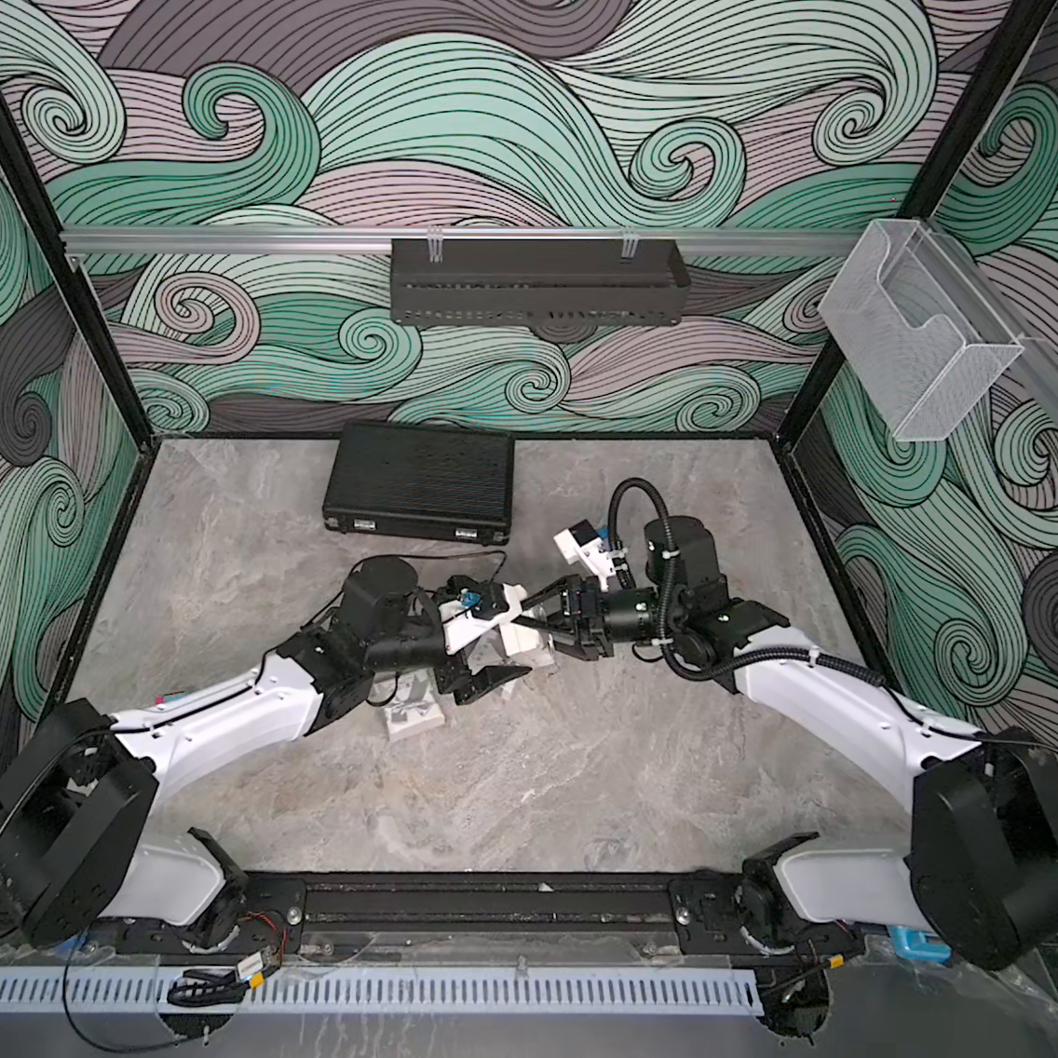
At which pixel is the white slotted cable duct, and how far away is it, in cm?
(348, 992), 70.8 cm
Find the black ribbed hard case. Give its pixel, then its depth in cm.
(476, 467), 115.0 cm
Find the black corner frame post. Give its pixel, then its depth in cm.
(138, 429), 123.7 cm
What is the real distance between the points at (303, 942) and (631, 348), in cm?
96.6
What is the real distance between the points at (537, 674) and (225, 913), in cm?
47.3
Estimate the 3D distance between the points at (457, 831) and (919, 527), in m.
0.760
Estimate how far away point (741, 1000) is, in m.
0.703
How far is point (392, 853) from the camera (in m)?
0.797
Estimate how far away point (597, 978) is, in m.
0.714
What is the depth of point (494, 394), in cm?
121.8
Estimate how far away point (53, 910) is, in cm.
41.1
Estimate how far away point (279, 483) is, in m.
1.177
